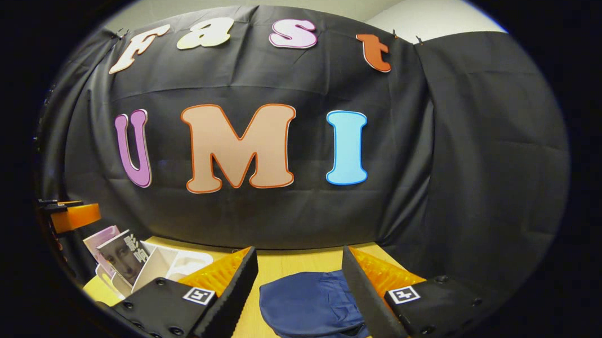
the camera and the spot at pixel [333, 212] less than 0.5 m apart?
Answer:
no
How far is the spot at pixel [183, 171] from me, looking through this camera?
Answer:
About 0.501 m.
Depth of the wooden table seen at [302, 260] minus depth of the spot at pixel [214, 153]?
Answer:
It's 0.131 m farther away.
dist the wooden table seen at [302, 260] to the spot at pixel [339, 260]?
Answer:
Around 0.155 m.
0.26 m: is the spot at pixel [215, 195] farther than that from the camera?
Answer:
yes
depth of the spot at pixel [339, 260]
Answer:
I'd say 0.650 m.
